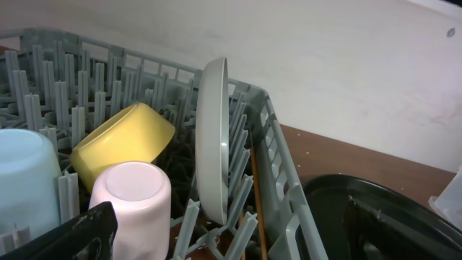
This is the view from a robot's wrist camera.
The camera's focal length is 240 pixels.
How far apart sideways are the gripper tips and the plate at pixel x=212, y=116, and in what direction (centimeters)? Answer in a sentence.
The lateral move that lines the hand up with the plate at pixel x=212, y=116 is 1.6 cm to the left.

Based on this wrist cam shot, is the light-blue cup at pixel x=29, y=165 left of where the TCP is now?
Yes

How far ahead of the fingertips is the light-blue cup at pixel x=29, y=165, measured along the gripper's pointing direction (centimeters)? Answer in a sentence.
Along the gripper's pointing direction, the light-blue cup at pixel x=29, y=165 lies ahead of the fingertips by 7.2 cm.

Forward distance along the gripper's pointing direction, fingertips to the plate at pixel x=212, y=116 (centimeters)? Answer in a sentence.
Along the tool axis, the plate at pixel x=212, y=116 sits beyond the tool tip by 11.5 cm.

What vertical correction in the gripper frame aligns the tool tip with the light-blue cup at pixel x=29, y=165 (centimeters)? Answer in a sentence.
The gripper's vertical error to the light-blue cup at pixel x=29, y=165, expressed in its own frame, is 2.8 cm down.

